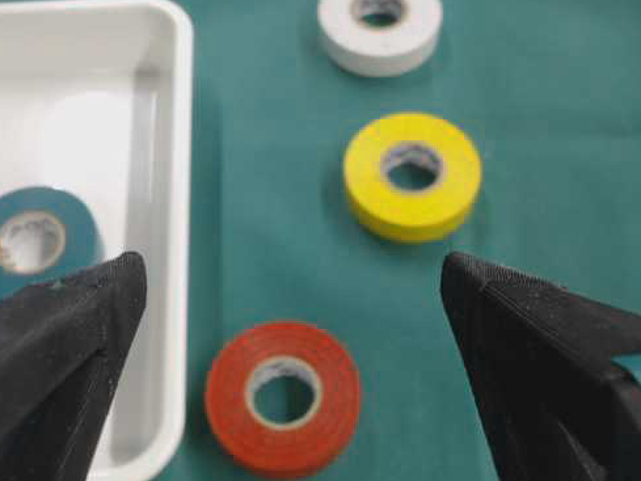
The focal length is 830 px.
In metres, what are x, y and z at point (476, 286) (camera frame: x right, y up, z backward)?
(0.026, -0.008, -0.143)

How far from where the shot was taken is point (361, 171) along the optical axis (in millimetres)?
460

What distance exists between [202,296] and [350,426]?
0.110m

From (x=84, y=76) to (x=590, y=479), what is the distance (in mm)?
452

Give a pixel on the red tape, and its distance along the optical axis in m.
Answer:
(282,396), 0.412 m

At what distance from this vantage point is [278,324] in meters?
0.412

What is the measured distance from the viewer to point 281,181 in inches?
18.84

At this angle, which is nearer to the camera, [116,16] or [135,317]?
[135,317]

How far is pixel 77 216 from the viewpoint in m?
0.443

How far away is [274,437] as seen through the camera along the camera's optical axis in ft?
1.260

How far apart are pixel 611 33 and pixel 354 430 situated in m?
0.313

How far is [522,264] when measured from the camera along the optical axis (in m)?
0.453

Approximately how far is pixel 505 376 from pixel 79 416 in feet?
0.229

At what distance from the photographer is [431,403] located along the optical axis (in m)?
0.414

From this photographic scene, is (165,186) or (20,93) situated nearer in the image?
(165,186)

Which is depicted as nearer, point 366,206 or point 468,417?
point 468,417

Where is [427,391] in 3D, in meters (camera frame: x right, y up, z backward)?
(0.053, -0.075, -0.417)

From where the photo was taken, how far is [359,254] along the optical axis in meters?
0.455
